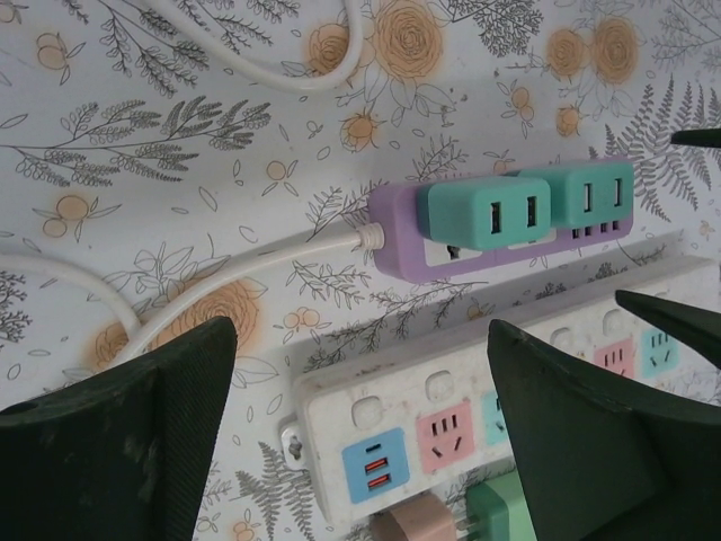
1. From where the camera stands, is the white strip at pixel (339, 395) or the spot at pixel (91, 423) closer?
The spot at pixel (91, 423)
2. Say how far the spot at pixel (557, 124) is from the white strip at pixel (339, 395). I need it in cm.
20.9 centimeters
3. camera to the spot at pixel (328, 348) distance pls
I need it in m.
0.240 meters
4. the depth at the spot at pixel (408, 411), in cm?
22.9 centimeters
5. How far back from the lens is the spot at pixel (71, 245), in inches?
7.5 inches
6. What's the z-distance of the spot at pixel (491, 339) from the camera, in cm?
14.3 centimeters
